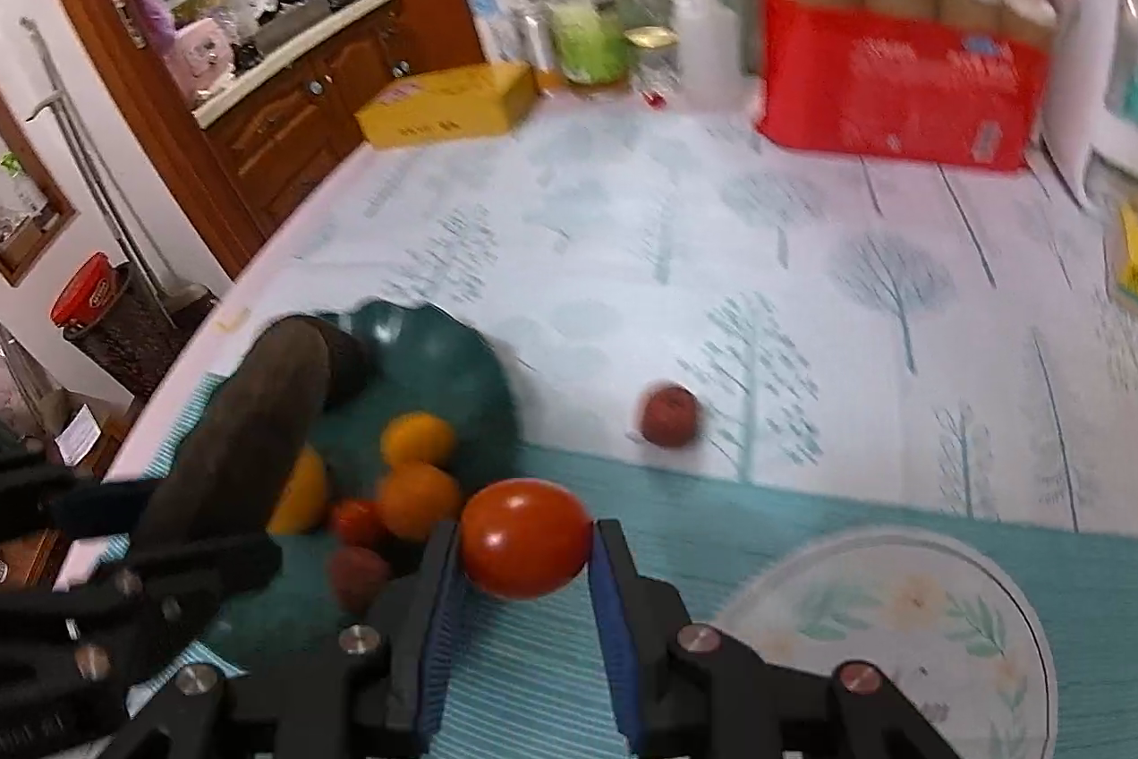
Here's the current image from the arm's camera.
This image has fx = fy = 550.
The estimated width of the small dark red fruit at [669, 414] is 3.2 centimeters.
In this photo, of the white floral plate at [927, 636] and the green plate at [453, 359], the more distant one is the green plate.
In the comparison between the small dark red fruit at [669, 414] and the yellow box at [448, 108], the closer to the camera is the small dark red fruit.
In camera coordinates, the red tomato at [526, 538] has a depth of 10.9 centimeters.
